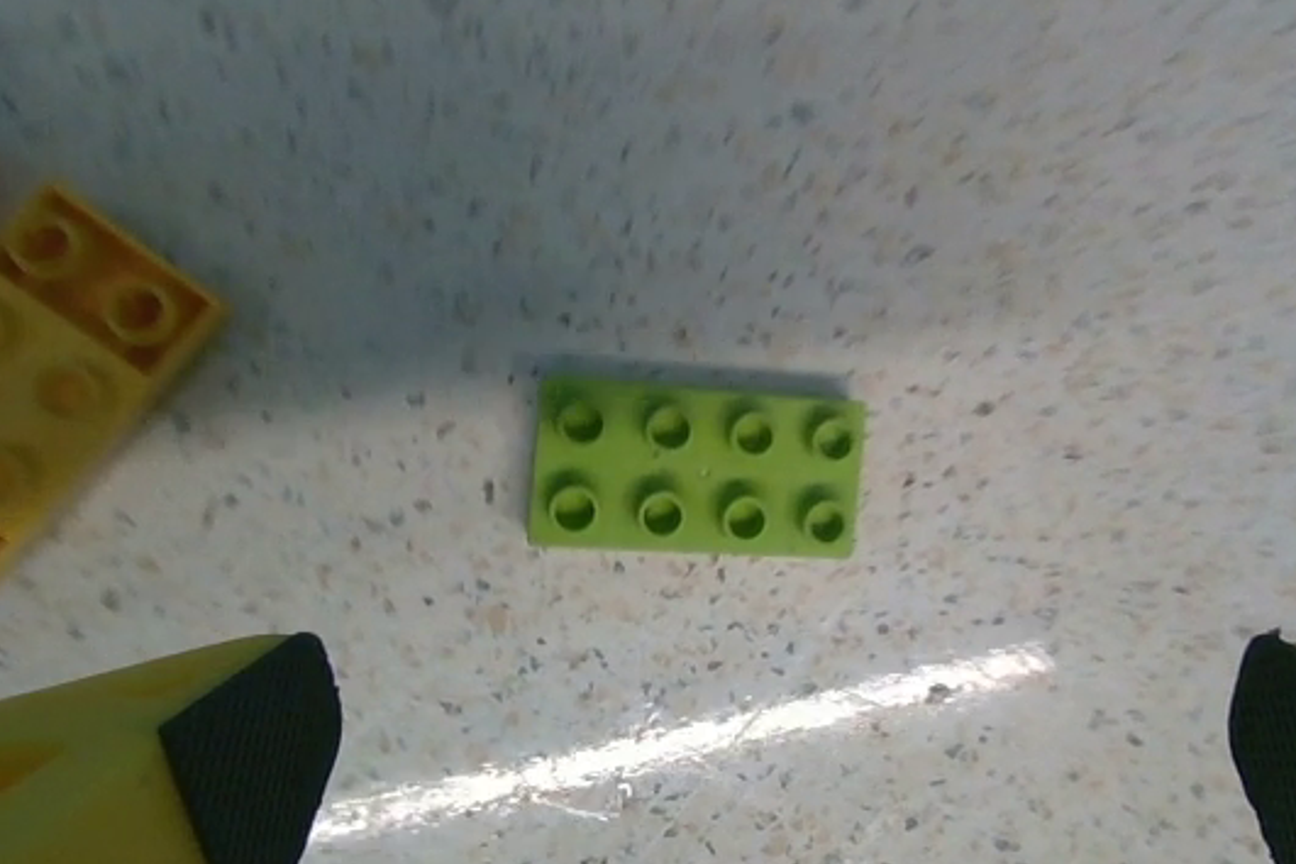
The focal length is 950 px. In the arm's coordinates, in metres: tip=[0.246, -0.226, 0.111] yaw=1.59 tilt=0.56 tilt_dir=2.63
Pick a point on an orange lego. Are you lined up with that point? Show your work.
Orange lego: at (76, 330)
Spot straight below the gripper: (648, 526)
Offset right in the image ≈ -0.089 m
Offset up in the image ≈ 0.036 m
Image right, in the arm's axes = (cos(yaw), sin(yaw)) = (cos(1.59), sin(1.59)) = (-0.019, 1.000)
Image up, in the arm's axes = (-sin(yaw), cos(yaw)) = (-1.000, -0.019)
Move = offset right × image right + offset up × image up = -0.089 × (-0.019, 1.000) + 0.036 × (-1.000, -0.019) = (-0.034, -0.090) m
Target = tip + move = (0.246, -0.226) + (-0.034, -0.090) = (0.212, -0.316) m
Distance to move = √((-0.034)² + (-0.090)²) = 0.096 m
Lined up (within 0.02 m)? 0.096 ≥ 0.02, so no
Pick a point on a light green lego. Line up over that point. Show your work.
Light green lego: at (699, 467)
Spot straight below the gripper: (648, 526)
Offset right in the image ≈ 0.010 m
Offset up in the image ≈ 0.010 m
Image right, in the arm's axes = (cos(yaw), sin(yaw)) = (cos(1.59), sin(1.59)) = (-0.019, 1.000)
Image up, in the arm's axes = (-sin(yaw), cos(yaw)) = (-1.000, -0.019)
Move = offset right × image right + offset up × image up = 0.010 × (-0.019, 1.000) + 0.010 × (-1.000, -0.019) = (-0.010, 0.010) m
Target = tip + move = (0.246, -0.226) + (-0.010, 0.010) = (0.236, -0.216) m
Distance to move = √((-0.010)² + 0.010²) = 0.014 m
Already lined up (within 0.02 m)? 0.014 < 0.02, so yes
